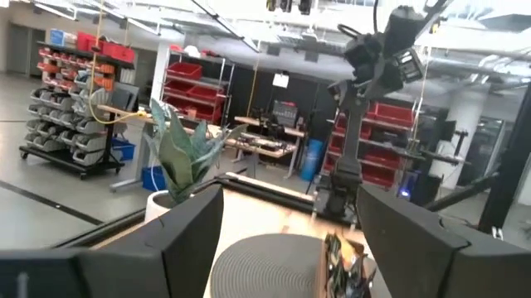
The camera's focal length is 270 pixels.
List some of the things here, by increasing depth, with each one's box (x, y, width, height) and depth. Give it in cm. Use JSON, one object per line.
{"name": "potted green plant", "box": [144, 99, 102, 123], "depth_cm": 40.5}
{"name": "gray round placemat", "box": [211, 234, 111, 64], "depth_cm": 46.4}
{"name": "wooden workbench", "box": [93, 173, 277, 89], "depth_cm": 65.3}
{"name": "red plastic bin", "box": [76, 31, 20, 20], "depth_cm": 251.9}
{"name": "red plastic bin", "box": [102, 43, 33, 20], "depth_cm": 262.8}
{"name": "metal shelving rack", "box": [19, 42, 115, 138], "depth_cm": 265.0}
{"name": "blue plastic crate", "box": [142, 166, 25, 25], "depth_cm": 270.1}
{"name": "black rolling cart", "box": [19, 43, 115, 137], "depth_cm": 272.4}
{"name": "blue plastic crate", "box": [111, 138, 25, 23], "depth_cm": 327.7}
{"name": "red plastic bin", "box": [376, 103, 37, 24], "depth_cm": 403.7}
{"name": "red plastic bin", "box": [363, 147, 38, 22], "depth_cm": 430.6}
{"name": "blue barrel", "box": [300, 139, 23, 42], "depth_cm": 444.2}
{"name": "metal shelving rack", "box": [159, 50, 77, 76], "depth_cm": 478.4}
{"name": "red plastic bin", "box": [163, 97, 59, 27], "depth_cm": 479.3}
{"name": "red plastic bin", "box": [188, 86, 36, 19], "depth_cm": 479.5}
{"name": "red plastic bin", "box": [167, 62, 35, 17], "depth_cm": 486.0}
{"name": "red plastic bin", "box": [164, 81, 29, 15], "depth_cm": 487.4}

